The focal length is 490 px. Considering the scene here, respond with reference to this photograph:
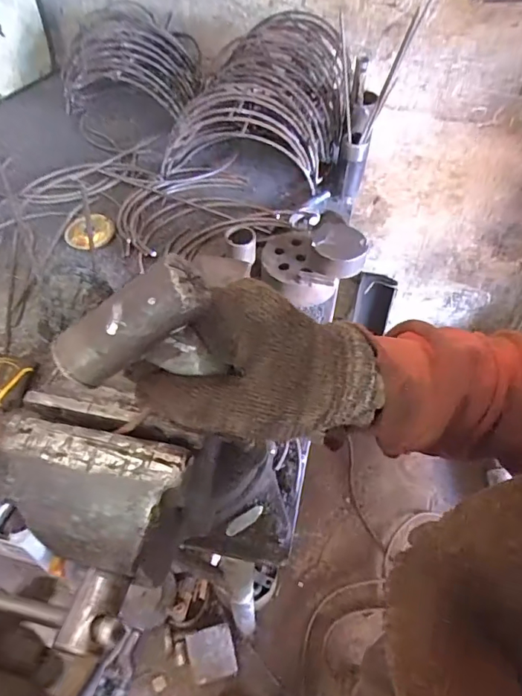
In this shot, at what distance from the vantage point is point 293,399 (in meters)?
0.258

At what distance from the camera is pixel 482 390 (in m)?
0.301

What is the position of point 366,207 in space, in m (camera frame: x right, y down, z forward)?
(0.253, -0.339, 1.171)

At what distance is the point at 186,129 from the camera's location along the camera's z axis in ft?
2.467

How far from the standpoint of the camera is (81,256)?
715 mm

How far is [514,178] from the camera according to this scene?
1.035 metres

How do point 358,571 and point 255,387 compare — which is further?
point 358,571

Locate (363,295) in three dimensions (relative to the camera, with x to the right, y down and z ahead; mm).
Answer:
(276, -141, 1312)

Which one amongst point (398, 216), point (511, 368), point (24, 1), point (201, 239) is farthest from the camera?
point (398, 216)

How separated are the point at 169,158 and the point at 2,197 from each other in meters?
0.264

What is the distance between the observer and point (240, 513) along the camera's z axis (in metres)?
0.462

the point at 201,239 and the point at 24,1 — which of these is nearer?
the point at 201,239

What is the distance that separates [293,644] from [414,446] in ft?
3.436

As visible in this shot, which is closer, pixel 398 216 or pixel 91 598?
pixel 91 598

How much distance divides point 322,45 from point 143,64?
293 mm

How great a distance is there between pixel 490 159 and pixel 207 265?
79.7cm

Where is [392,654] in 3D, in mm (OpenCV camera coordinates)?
(62, 145, 229)

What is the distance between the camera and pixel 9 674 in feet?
1.058

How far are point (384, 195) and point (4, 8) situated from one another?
824 millimetres

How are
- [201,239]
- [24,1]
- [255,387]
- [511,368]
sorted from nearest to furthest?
[255,387] → [511,368] → [201,239] → [24,1]

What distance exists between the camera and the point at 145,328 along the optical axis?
21.1cm

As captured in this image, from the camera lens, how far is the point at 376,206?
3.828 ft

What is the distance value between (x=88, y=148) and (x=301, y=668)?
46.63 inches
